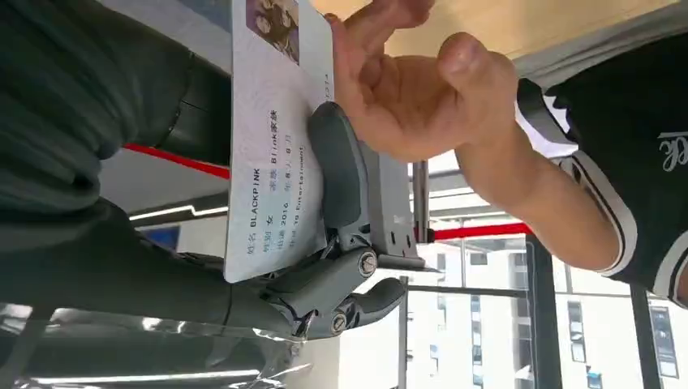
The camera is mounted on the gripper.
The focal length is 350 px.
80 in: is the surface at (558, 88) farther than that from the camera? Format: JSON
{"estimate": false}
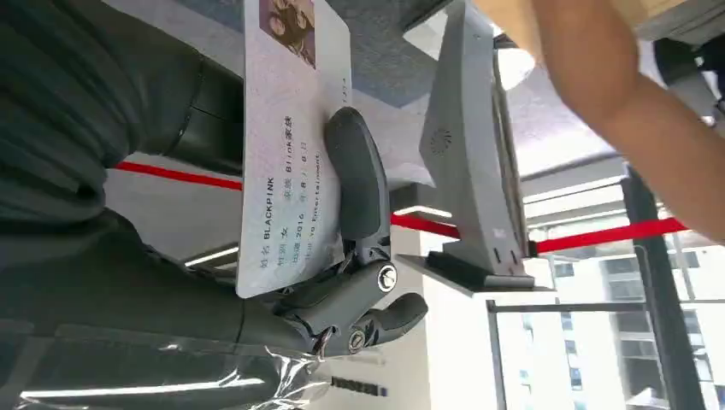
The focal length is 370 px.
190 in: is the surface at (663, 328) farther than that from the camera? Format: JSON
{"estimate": false}
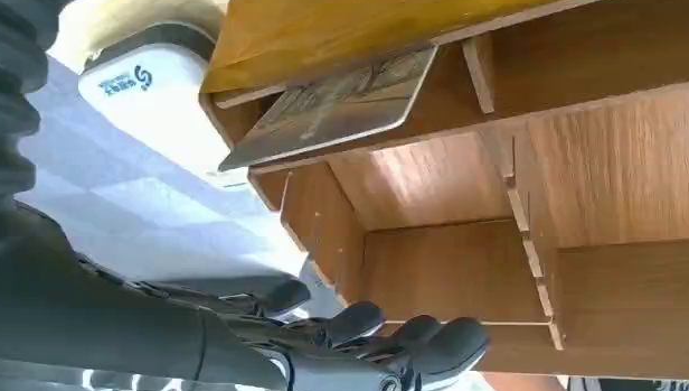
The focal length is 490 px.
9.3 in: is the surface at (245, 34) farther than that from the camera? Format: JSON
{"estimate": false}
